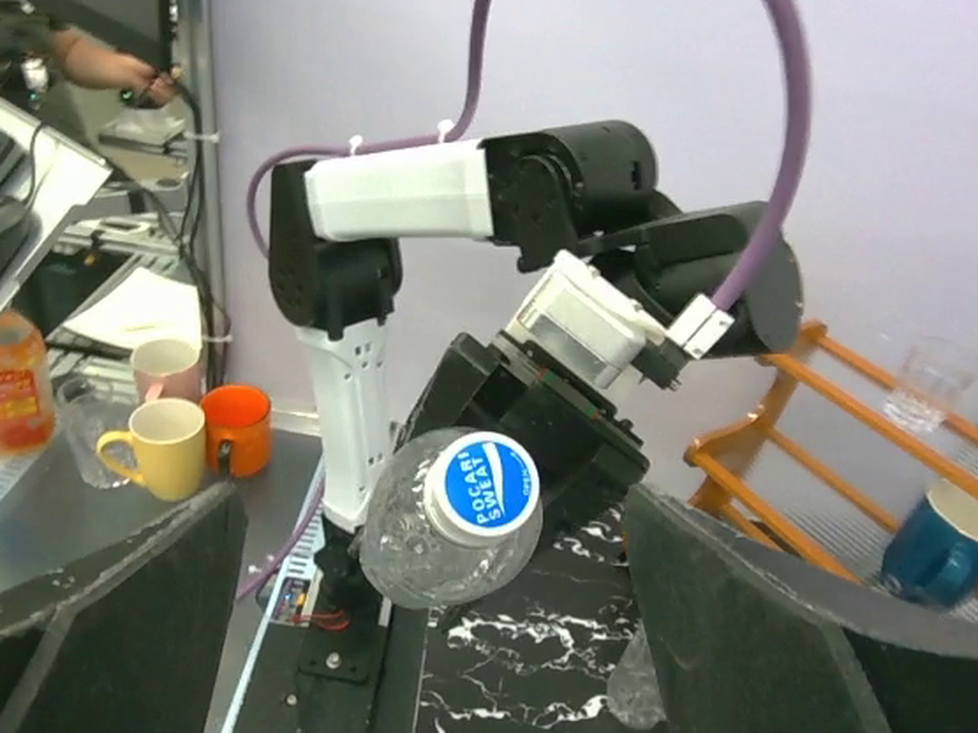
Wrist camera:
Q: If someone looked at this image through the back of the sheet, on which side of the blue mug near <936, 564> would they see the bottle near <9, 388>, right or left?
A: right
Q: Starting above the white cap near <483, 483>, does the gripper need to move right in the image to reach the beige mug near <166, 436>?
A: no
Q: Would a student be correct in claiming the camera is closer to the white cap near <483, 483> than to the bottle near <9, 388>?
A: yes
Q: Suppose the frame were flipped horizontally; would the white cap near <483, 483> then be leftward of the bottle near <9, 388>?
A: yes
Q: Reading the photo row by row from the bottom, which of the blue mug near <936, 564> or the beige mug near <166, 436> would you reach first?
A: the blue mug
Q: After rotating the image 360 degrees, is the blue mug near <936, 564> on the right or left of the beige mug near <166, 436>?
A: right
